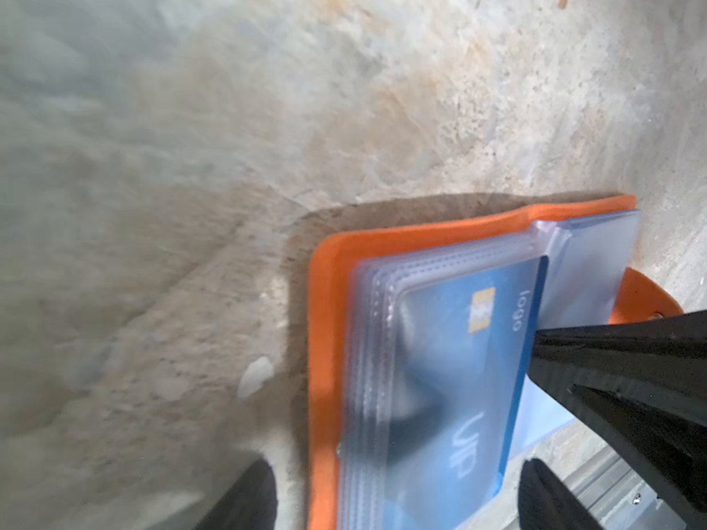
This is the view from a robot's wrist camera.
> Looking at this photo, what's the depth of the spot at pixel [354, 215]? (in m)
0.088
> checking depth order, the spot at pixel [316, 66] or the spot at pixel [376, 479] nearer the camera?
spot at pixel [316, 66]
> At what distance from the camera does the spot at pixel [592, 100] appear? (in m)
0.118
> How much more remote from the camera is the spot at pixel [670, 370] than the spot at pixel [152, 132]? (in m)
0.036
